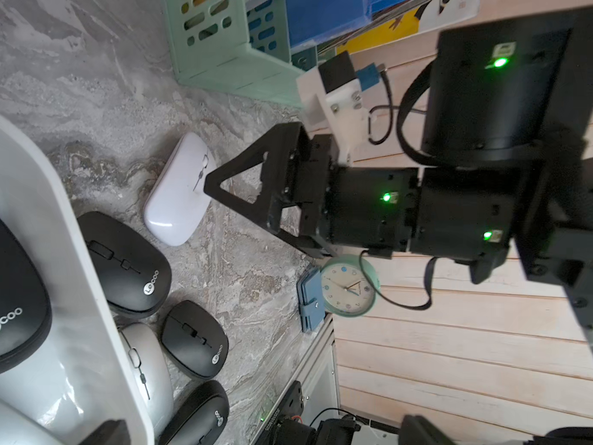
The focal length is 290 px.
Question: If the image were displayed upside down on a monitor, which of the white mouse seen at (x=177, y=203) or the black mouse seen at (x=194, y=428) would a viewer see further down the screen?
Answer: the white mouse

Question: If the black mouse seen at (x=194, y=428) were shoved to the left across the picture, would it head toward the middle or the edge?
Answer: the edge

